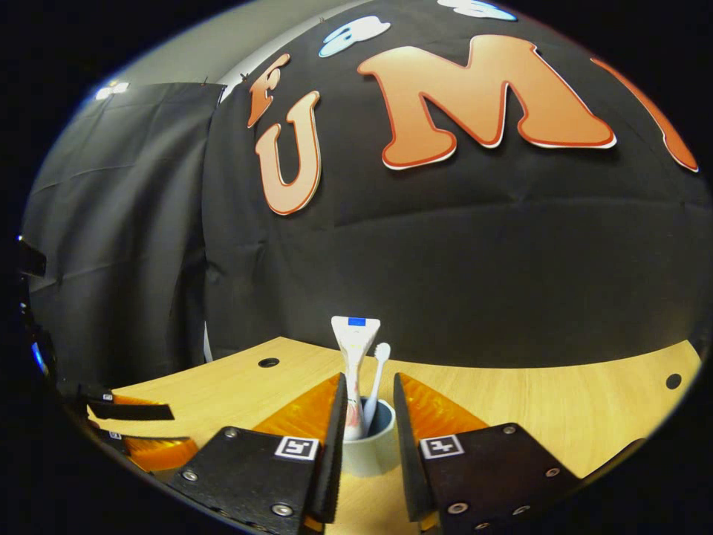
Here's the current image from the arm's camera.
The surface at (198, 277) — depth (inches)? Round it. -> about 27 inches
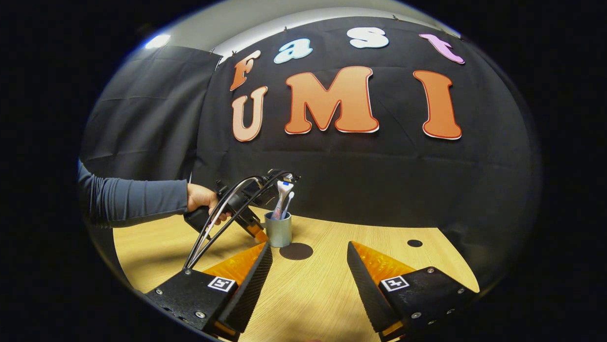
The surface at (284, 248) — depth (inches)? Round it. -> about 15 inches
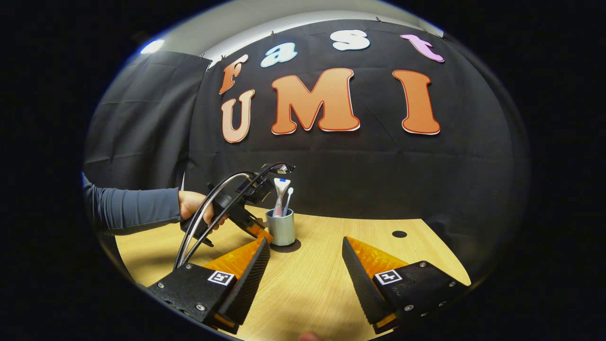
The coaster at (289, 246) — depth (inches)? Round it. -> about 15 inches
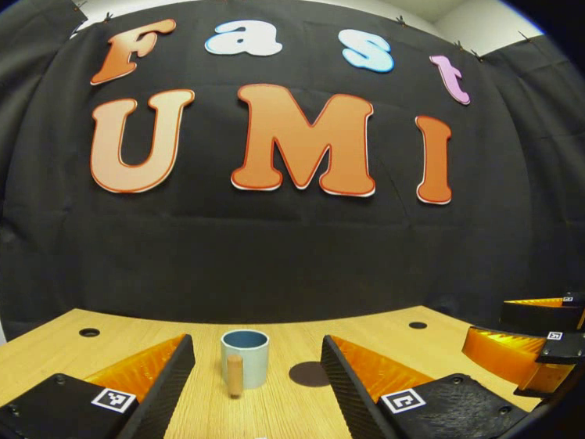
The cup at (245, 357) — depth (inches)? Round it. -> about 13 inches
